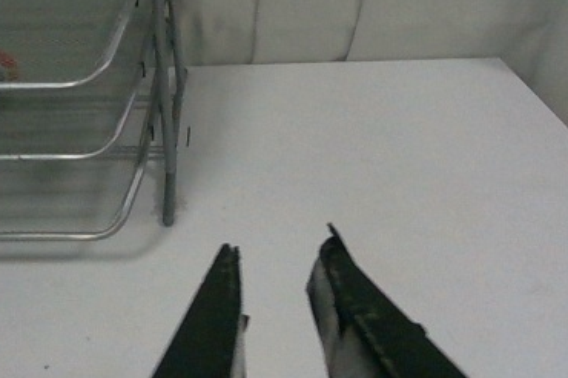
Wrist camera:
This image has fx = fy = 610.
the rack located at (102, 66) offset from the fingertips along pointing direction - 26.9 cm
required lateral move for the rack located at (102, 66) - Left
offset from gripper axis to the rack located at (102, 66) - Left: 7.1 cm, down: 9.3 cm
